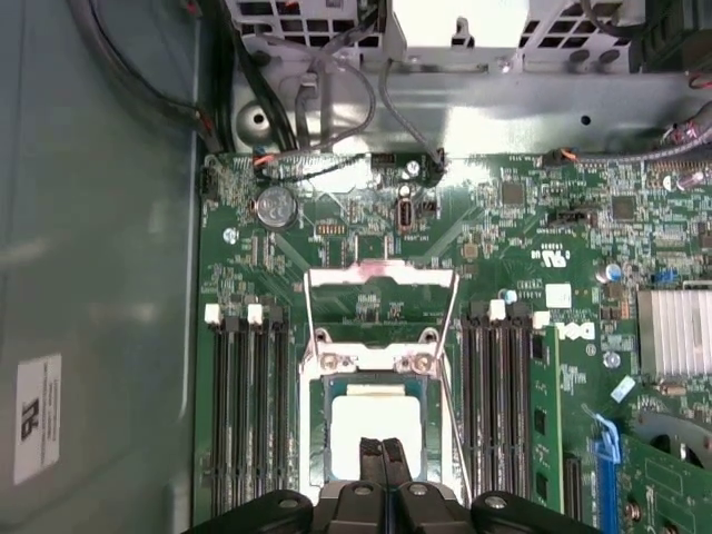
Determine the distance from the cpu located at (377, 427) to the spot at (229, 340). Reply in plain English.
The real-world distance between the cpu located at (377, 427) and the spot at (229, 340) is approximately 8.4 centimeters.
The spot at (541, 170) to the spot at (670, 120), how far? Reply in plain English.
As the crow flies, the spot at (541, 170) to the spot at (670, 120) is 8.8 centimeters.
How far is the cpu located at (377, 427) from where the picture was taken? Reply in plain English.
The cpu located at (377, 427) sits 21.0 centimeters from the camera.
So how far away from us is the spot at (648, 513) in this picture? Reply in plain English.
The distance from the camera to the spot at (648, 513) is 18.4 centimeters.
